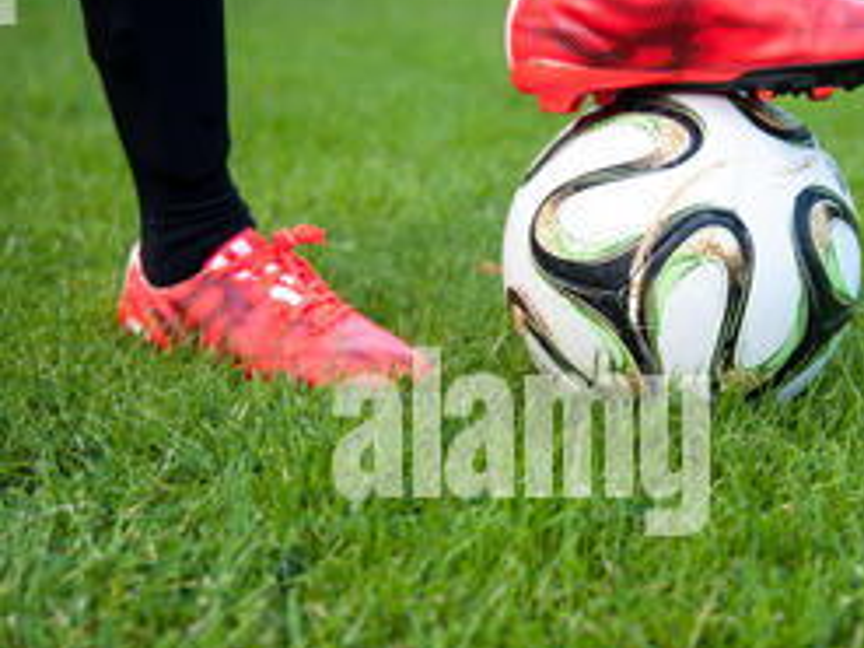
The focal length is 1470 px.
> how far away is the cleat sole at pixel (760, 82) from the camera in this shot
Approx. 0.896 m
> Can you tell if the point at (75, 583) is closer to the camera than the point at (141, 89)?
Yes
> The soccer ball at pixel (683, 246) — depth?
Approx. 0.881 m
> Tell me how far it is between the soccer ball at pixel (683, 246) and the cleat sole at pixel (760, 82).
Approx. 0.114 m
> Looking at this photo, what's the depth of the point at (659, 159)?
Approx. 0.894 m
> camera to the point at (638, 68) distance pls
Approx. 0.918 m
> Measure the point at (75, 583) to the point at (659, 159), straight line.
Approx. 0.424 m
